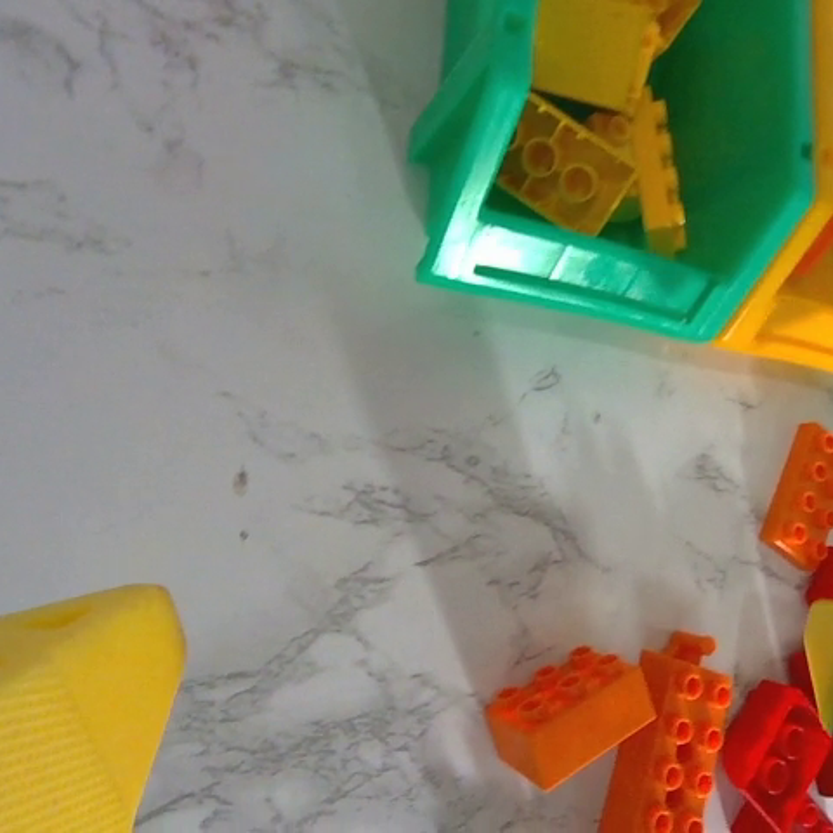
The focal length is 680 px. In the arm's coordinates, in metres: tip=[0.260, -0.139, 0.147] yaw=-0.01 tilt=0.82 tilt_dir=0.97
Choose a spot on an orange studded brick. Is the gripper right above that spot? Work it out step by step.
Orange studded brick: pixel (662, 781)
Spot straight below the gripper: (301, 558)
Error right in the picture ~ 0.123 m
Error up in the picture ~ -0.080 m
Picture right, in the arm's axes = (cos(yaw), sin(yaw)) = (cos(-0.01), sin(-0.01)) = (1.000, -0.010)
Picture up, in the arm's axes = (-sin(yaw), cos(yaw)) = (0.010, 1.000)
Move = error right * picture right + error up * picture up = 0.123 * (1.000, -0.010) + (-0.080) * (0.010, 1.000) = (0.122, -0.081) m
New position = tip + move = (0.260, -0.139) + (0.122, -0.081) = (0.382, -0.220) m
Length of the move = sqrt(0.122**2 + (-0.081)**2) = 0.146 m
Lined up (within 0.02 m)? 0.146 >= 0.02, so no
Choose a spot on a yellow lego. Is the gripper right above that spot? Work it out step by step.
Yellow lego: pixel (561, 169)
Spot straight below the gripper: (301, 558)
Error right in the picture ~ 0.075 m
Error up in the picture ~ 0.134 m
Picture right, in the arm's axes = (cos(yaw), sin(yaw)) = (cos(-0.01), sin(-0.01)) = (1.000, -0.010)
Picture up, in the arm's axes = (-sin(yaw), cos(yaw)) = (0.010, 1.000)
Move = error right * picture right + error up * picture up = 0.075 * (1.000, -0.010) + 0.134 * (0.010, 1.000) = (0.076, 0.133) m
New position = tip + move = (0.260, -0.139) + (0.076, 0.133) = (0.336, -0.006) m
Length of the move = sqrt(0.076**2 + 0.133**2) = 0.153 m
Lined up (within 0.02 m)? 0.153 >= 0.02, so no
